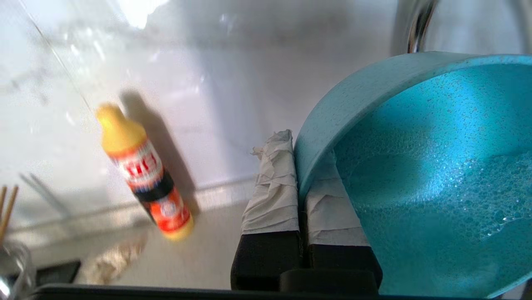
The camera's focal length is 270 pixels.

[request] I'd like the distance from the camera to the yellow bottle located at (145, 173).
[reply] ~15.9 in
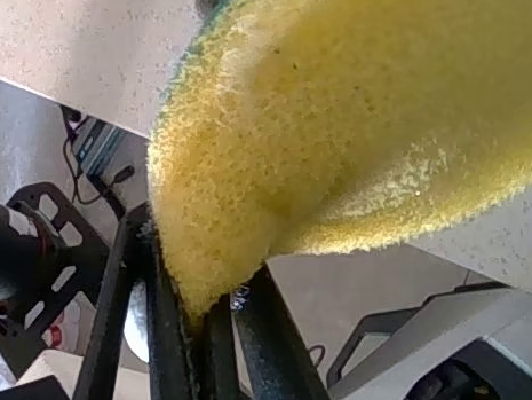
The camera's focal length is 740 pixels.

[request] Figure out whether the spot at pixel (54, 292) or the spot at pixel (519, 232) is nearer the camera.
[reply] The spot at pixel (519, 232)
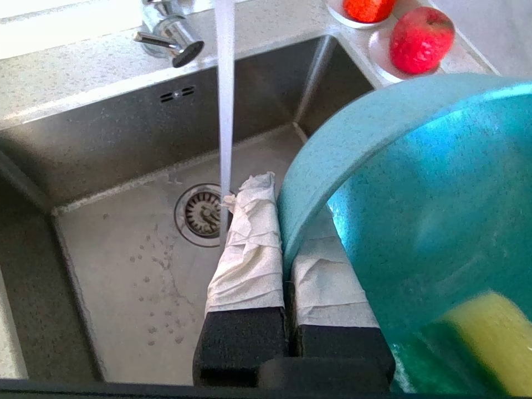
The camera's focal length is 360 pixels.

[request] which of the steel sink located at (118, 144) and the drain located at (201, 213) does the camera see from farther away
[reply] The drain
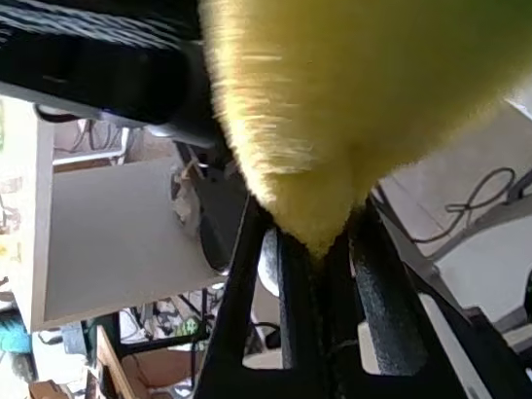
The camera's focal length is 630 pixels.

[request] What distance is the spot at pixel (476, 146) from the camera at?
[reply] ~46.8 in
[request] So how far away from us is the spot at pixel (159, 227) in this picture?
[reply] ~78.2 in
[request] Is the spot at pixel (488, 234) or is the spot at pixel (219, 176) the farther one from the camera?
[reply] The spot at pixel (488, 234)
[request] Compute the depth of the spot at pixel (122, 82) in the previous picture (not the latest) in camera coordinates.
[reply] ~17.2 in
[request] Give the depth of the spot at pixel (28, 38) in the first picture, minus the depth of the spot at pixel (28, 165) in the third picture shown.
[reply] -3.8 in
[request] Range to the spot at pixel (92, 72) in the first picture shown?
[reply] ~15.4 in
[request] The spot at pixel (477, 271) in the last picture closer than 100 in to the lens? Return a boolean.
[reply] True
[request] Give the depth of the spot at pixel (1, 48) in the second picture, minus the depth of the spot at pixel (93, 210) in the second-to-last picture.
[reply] 6.8 in
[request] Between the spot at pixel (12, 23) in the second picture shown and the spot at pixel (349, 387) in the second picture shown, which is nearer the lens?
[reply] The spot at pixel (12, 23) in the second picture shown
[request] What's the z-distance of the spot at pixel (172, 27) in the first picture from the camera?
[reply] ~14.6 in
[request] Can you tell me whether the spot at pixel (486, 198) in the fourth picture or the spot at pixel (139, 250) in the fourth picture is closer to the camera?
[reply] The spot at pixel (486, 198) in the fourth picture
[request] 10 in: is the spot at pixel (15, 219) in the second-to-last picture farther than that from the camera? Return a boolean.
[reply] True
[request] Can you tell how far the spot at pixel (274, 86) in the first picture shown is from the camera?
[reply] ~17.1 in
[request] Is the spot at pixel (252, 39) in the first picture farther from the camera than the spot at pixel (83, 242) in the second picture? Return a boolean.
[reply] False
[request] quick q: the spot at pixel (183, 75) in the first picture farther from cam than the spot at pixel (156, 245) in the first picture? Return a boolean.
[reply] False
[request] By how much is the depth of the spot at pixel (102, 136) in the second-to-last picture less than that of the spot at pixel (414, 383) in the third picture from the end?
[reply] 26.3 in
